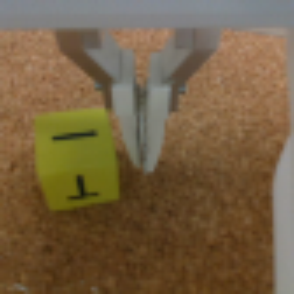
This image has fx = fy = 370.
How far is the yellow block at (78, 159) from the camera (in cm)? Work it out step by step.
Actual size ≈ 3.4 cm
Endpoints: (36, 159), (117, 159)
Size in pixels = 117 − 36 = 81 px
Distance from the camera = focal length × actual size ÷ size in pixels = 370 × 3.4 ÷ 81 = 15.5 cm
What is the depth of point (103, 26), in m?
0.08
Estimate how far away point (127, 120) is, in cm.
15.9
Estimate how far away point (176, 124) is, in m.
0.21
